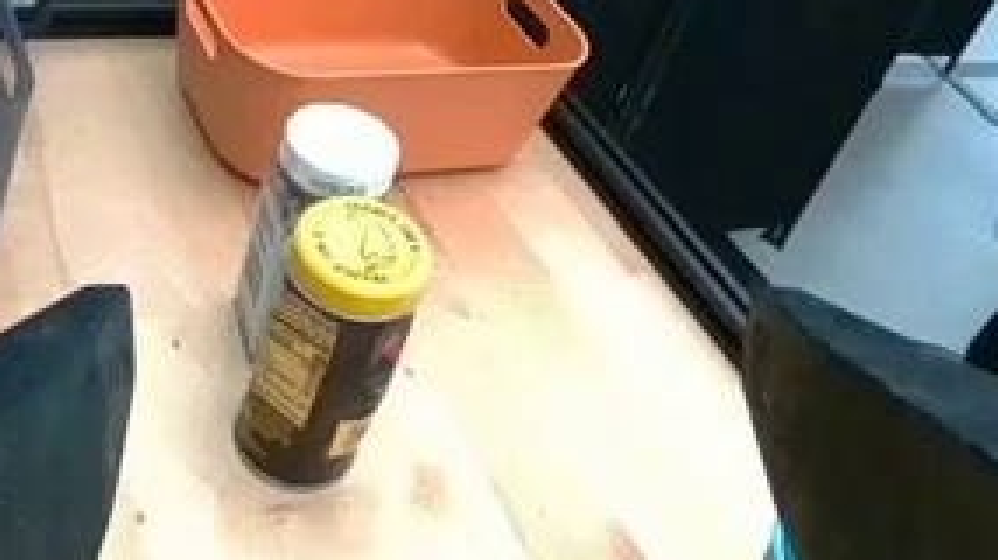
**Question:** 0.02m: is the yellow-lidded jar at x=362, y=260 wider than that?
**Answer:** yes

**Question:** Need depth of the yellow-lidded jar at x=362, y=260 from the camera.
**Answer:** 0.380m

